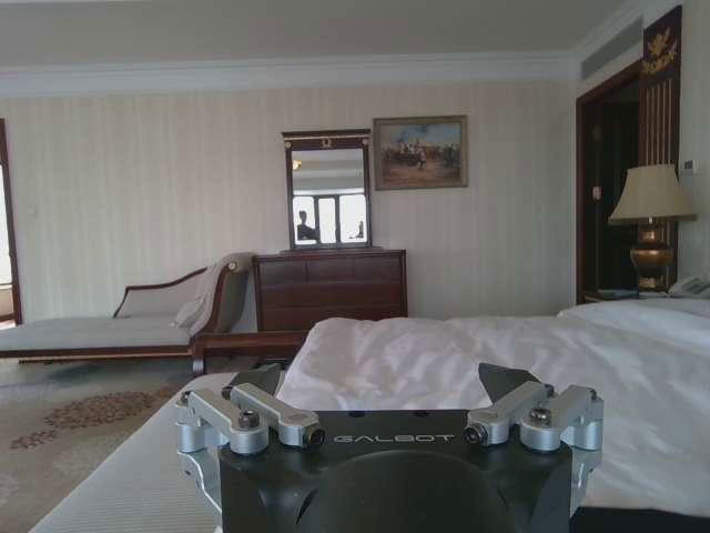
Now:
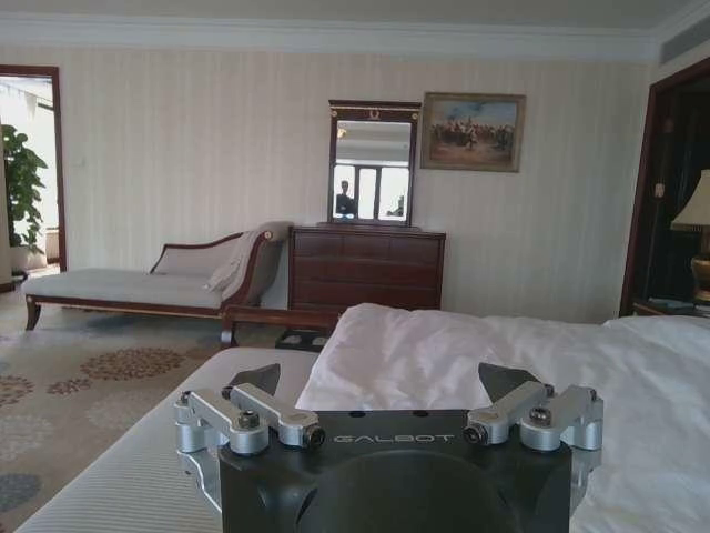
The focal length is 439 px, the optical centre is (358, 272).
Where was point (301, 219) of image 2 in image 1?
[264, 249]
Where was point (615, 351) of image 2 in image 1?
[567, 334]
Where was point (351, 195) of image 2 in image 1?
[311, 225]
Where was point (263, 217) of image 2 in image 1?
[226, 250]
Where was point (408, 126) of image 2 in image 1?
[360, 151]
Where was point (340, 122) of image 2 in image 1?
[294, 153]
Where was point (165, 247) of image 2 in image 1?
[128, 289]
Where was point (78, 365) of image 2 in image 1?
[42, 418]
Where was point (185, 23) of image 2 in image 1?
[134, 69]
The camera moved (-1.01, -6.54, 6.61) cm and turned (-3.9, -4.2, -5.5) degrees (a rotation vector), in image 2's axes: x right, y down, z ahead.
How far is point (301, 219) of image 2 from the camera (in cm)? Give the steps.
Same point in image 1: (264, 249)
Lens distortion: small
Without the rotation = (264, 249) rotated by (3.9, 4.2, 5.5) degrees = (301, 212)
Parallax in y = 212 - 219 = -7 px, too small to triangulate
Depth ≈ 367.9 cm
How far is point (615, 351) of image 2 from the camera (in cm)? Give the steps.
Same point in image 1: (567, 334)
Lens distortion: small
Without the rotation = (567, 334) rotated by (3.9, 4.2, 5.5) degrees = (600, 327)
Parallax in y = 327 - 351 = -24 px
Pixels from centre = 327 - 272 = 55 px
Depth = (focal length × move down - pixels from centre × move ahead) / parallax = (439 × (-6.54) - 55 × 6.61) / (-24) = (-2871.06 - 363.55) / (-24) = -3234.61 / (-24) = 134.8 cm
